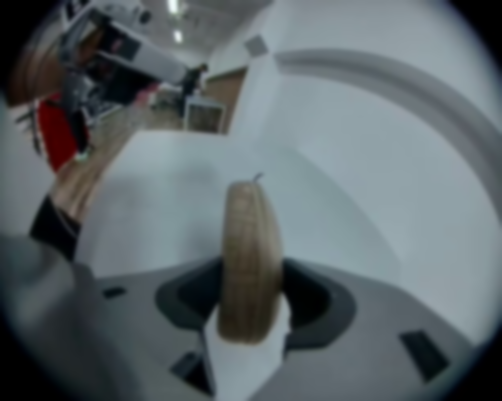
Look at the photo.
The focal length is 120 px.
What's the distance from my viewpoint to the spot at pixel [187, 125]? 110.7 in
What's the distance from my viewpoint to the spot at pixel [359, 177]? 20.6 in
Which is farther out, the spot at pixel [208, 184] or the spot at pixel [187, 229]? the spot at pixel [208, 184]
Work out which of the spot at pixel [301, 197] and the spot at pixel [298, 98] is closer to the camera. the spot at pixel [301, 197]
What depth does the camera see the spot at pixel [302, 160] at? 29.0 in
